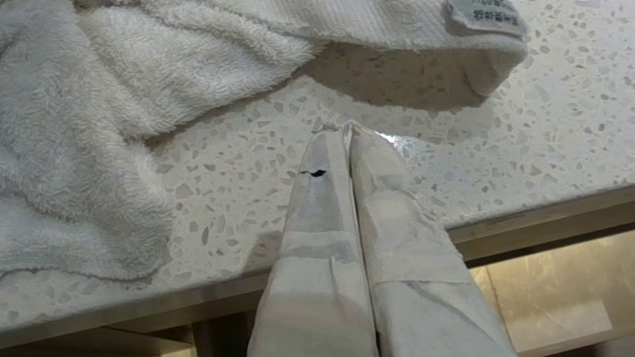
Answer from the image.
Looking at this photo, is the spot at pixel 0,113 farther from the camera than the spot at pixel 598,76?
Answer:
nope
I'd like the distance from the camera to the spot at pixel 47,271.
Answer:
6.7 in
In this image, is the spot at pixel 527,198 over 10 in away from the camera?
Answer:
nope
